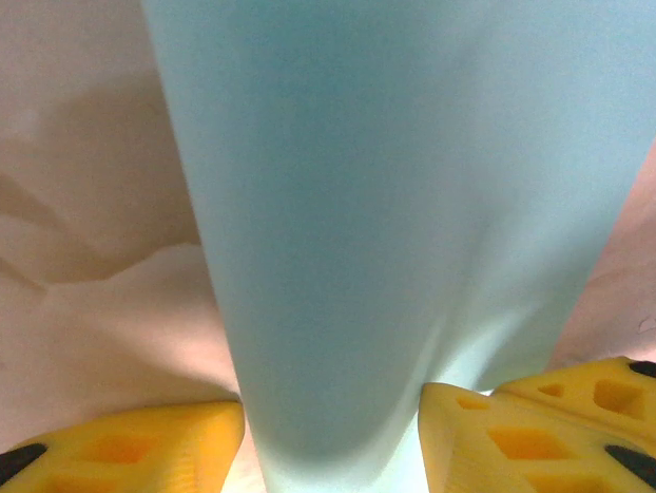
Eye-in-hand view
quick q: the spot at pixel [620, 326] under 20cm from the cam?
Yes

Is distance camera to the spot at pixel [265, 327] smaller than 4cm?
No

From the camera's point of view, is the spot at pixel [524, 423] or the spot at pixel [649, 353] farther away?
The spot at pixel [649, 353]

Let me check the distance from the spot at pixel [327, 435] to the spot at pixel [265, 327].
3.5cm

